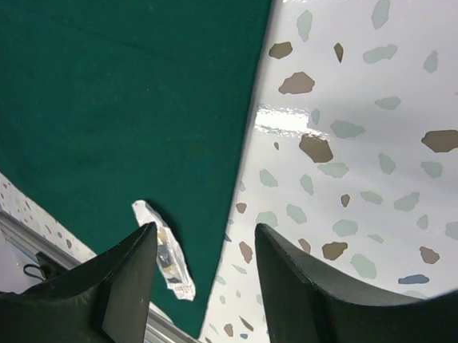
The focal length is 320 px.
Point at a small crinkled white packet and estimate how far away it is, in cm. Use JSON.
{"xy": [171, 262], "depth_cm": 32.1}
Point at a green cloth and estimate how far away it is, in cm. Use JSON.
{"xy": [107, 103], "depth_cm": 28.2}
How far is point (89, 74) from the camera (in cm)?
28.0
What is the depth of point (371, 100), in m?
0.155
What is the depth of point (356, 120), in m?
0.163
